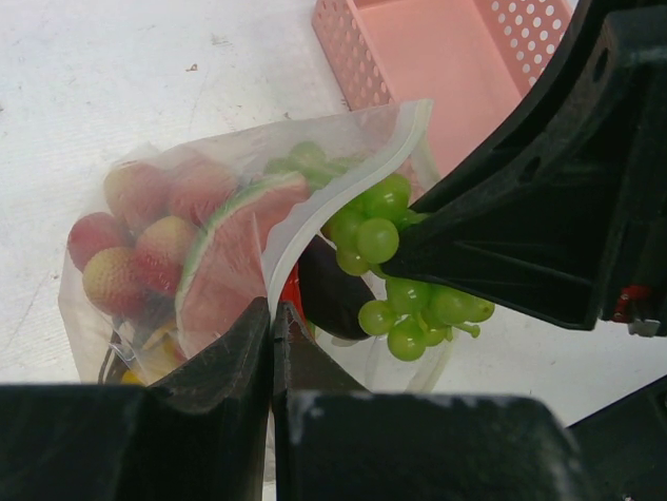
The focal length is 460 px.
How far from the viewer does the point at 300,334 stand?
109 millimetres

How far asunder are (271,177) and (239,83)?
0.262m

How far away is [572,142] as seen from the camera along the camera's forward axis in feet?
0.394

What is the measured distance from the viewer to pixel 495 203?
0.488ft

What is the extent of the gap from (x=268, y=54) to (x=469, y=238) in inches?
13.14

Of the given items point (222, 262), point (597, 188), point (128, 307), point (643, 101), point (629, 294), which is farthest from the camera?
point (128, 307)

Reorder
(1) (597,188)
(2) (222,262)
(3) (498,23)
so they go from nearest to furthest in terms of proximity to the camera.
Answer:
(1) (597,188), (2) (222,262), (3) (498,23)

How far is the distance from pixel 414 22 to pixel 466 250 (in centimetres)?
39.2

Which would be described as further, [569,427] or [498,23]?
[498,23]

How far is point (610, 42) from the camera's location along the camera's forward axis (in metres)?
0.109

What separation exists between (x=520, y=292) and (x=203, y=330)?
12.2 centimetres

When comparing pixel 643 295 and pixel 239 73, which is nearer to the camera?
pixel 643 295

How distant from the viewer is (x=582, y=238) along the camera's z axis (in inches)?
5.77

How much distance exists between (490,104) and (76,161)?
15.79 inches

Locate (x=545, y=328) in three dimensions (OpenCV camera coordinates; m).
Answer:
(0.201, 0.074, 0.452)

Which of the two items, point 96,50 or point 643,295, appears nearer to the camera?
point 643,295

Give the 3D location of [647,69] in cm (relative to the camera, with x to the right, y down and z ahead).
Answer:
(6.7, -3.9, 10.3)

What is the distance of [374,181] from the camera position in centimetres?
16.9

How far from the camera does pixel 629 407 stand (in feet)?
1.513

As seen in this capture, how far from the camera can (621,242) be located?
134 millimetres

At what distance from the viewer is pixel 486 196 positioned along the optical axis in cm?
15.3

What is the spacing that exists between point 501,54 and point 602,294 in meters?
0.425

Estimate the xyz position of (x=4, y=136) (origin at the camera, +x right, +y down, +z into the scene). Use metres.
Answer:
(-0.261, -0.091, 0.337)
